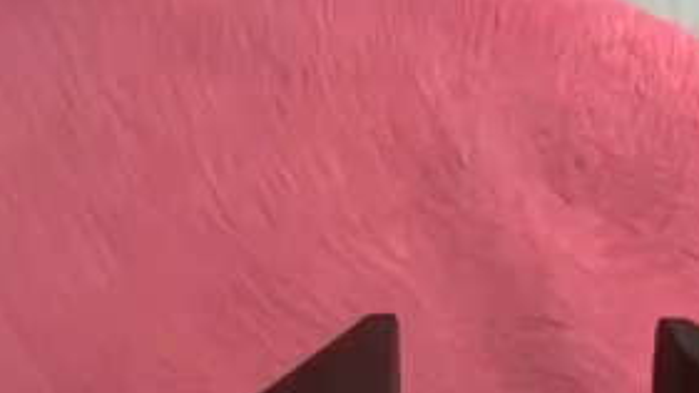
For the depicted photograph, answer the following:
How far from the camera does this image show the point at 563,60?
0.16m

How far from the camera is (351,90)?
162 mm

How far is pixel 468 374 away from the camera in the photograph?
0.15 meters

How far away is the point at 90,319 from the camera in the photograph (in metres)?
0.15

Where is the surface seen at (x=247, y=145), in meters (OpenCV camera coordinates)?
(-0.019, -0.010, 0.160)

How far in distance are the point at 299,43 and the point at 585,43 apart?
60mm

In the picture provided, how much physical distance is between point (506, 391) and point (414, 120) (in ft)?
0.18

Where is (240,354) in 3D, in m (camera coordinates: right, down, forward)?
(-0.020, 0.029, 0.152)

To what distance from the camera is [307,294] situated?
15.4cm

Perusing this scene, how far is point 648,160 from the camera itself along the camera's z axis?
0.517 ft

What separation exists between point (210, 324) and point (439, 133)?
57 mm

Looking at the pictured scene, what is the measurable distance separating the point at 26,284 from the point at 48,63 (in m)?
0.04

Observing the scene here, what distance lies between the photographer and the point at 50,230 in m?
0.16

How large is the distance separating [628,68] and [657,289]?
0.05m

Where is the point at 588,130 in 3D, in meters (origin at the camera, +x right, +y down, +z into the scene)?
(0.049, -0.014, 0.159)

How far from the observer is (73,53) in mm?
165

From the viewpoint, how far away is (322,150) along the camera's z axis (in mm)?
159
